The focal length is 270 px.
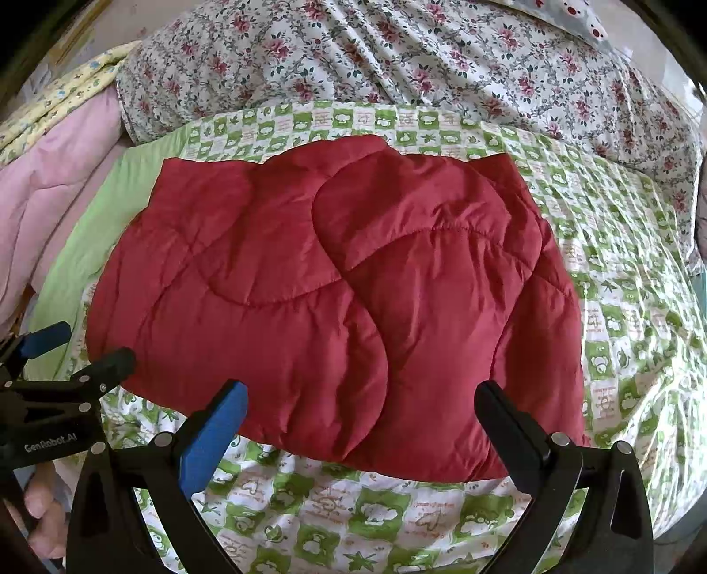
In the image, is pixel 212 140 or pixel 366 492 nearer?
pixel 366 492

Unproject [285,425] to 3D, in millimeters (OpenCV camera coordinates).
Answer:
(-43, 73, 146)

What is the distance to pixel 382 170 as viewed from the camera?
21.1cm

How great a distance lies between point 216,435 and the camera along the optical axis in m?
0.076

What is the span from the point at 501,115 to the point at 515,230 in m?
0.399

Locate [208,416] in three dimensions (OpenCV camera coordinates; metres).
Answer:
(-0.050, 0.038, 0.075)

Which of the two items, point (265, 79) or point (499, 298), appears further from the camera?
point (265, 79)

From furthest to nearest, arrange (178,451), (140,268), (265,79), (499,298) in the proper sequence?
(265,79) > (140,268) > (499,298) > (178,451)

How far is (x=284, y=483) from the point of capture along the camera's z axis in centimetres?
19.0

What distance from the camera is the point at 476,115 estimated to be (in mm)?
407

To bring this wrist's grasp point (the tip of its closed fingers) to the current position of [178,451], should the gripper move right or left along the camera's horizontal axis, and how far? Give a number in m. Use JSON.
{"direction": "left", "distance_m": 0.053}

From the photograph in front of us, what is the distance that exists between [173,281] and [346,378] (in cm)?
16.0

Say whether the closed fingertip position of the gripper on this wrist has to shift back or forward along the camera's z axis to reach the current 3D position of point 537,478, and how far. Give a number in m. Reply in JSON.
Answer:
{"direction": "back", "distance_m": 0.078}

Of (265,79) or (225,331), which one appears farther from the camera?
(265,79)

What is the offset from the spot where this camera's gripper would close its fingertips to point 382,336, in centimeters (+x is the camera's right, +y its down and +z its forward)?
(1.4, -1.7, 2.5)

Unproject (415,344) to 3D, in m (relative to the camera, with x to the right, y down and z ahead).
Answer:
(0.033, 0.024, 0.150)

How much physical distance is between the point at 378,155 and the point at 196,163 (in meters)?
0.238

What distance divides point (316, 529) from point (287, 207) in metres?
0.261

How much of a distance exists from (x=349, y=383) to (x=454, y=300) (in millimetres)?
80

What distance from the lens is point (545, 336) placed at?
0.147 metres

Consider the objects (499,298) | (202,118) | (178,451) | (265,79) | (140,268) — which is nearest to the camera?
(178,451)

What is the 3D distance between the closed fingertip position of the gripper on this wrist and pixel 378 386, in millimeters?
23

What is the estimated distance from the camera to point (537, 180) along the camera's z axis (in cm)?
33.8

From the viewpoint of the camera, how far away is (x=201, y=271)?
0.600 ft

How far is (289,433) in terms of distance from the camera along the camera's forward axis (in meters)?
0.147

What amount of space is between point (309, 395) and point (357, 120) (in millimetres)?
481

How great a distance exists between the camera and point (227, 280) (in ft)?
0.571
